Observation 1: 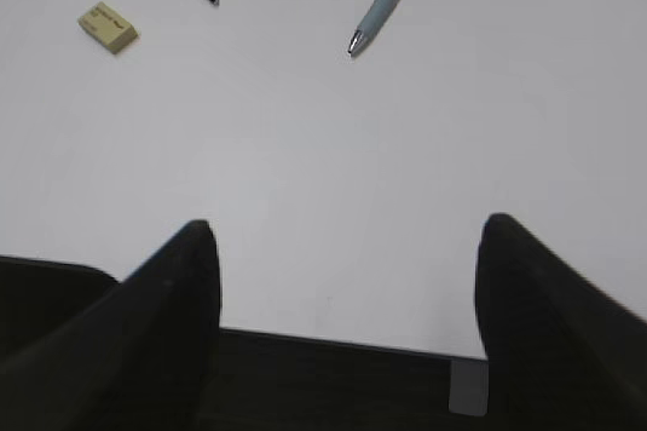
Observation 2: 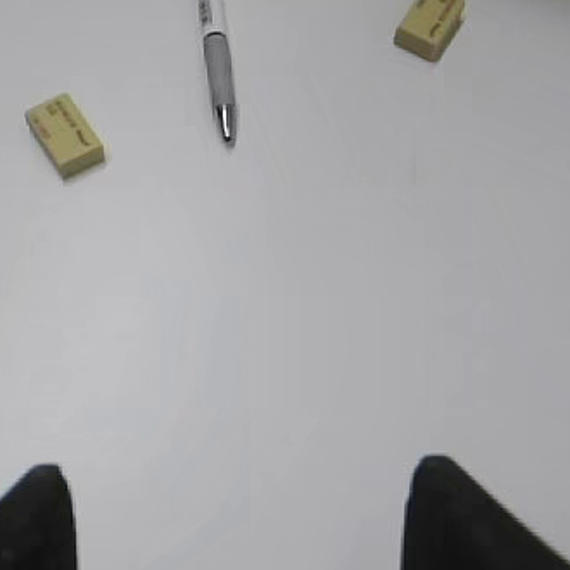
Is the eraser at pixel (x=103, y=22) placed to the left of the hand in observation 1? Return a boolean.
true
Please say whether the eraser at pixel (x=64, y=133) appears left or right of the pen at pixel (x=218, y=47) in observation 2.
left
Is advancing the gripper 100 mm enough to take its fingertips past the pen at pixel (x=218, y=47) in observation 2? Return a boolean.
false
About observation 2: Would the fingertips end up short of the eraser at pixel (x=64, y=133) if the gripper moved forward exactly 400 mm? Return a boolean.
false
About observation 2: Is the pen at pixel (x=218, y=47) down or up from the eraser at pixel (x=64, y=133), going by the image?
up
